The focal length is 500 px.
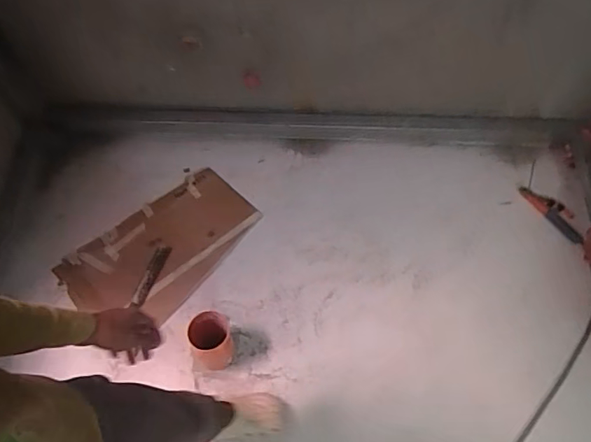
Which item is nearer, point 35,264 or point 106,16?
point 106,16

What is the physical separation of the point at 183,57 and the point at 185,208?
0.495 metres

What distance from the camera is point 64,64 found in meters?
1.489

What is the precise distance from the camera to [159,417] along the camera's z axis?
840 mm

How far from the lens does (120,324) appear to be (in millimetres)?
709

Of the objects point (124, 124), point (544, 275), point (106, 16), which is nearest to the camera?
point (106, 16)

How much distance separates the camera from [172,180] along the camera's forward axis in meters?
1.803

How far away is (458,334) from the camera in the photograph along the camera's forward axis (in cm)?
145.3

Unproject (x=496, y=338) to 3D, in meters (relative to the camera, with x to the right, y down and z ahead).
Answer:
(0.585, 0.342, 1.445)

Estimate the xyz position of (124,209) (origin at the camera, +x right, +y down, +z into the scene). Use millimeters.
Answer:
(-634, -43, 1844)

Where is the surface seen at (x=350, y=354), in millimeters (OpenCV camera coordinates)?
(160, 387, 1439)

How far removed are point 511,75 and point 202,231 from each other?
1107 millimetres

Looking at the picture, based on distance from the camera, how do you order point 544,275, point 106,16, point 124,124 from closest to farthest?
point 106,16
point 544,275
point 124,124

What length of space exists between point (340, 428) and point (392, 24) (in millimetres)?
1162

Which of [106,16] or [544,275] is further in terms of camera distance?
[544,275]

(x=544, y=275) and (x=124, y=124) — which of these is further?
(x=124, y=124)

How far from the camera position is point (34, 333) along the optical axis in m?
0.592

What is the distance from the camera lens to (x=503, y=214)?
164.8 centimetres

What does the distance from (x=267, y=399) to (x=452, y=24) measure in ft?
3.957

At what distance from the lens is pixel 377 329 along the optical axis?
146.6cm

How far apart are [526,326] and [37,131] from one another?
66.03 inches

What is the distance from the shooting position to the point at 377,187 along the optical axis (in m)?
1.703

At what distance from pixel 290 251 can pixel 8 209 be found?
102.4 centimetres
